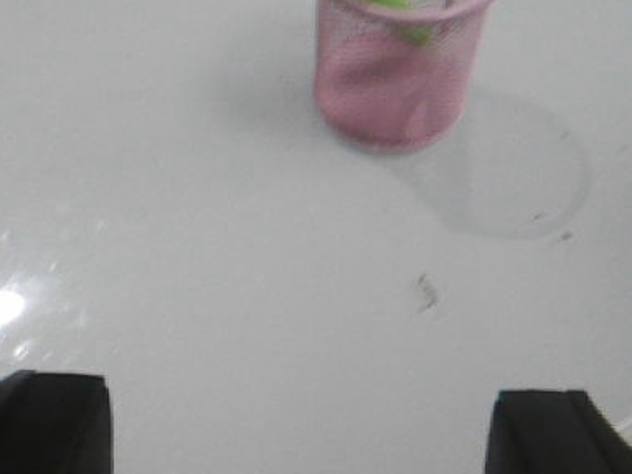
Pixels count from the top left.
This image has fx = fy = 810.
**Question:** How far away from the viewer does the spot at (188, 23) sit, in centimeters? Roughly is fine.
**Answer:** I'd estimate 46 centimeters.

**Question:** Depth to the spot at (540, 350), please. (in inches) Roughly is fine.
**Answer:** I'd estimate 14 inches.

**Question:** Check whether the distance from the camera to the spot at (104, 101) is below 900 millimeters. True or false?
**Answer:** True

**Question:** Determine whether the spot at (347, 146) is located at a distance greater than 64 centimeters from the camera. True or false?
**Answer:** False

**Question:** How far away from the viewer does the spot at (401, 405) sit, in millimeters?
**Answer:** Depth: 348 millimeters.

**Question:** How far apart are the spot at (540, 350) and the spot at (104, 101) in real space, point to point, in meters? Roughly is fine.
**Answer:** Somewhere around 0.25 meters.

